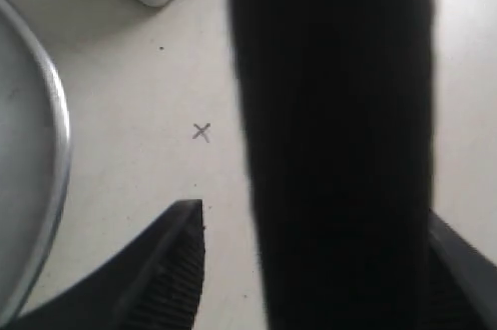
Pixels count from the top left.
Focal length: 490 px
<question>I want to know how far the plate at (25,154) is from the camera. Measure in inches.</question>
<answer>6.8 in</answer>
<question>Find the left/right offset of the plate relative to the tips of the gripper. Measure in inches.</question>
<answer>3.8 in to the left</answer>
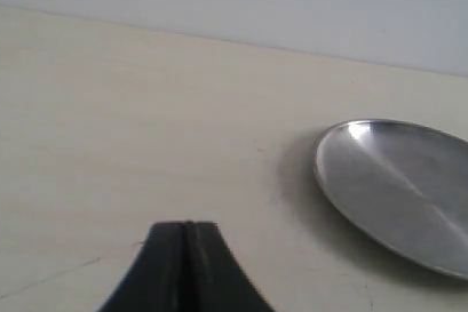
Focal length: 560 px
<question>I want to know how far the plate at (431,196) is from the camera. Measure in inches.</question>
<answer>19.0 in</answer>
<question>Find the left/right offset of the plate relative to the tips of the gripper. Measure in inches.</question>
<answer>8.3 in to the right</answer>
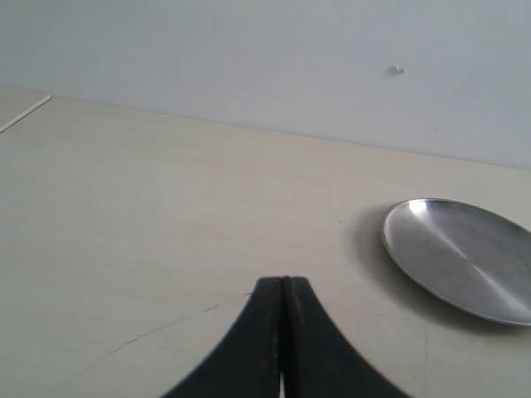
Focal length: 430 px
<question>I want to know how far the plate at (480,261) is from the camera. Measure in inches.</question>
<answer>18.9 in</answer>
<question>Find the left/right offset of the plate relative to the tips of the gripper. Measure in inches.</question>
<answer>8.5 in to the right</answer>
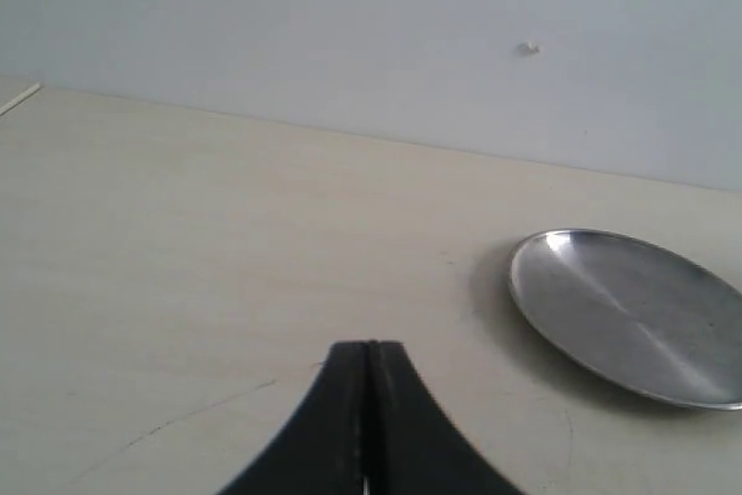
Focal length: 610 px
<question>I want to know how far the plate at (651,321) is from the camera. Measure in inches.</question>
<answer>18.8 in</answer>
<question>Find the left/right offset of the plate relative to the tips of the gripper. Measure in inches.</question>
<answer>8.6 in to the right</answer>
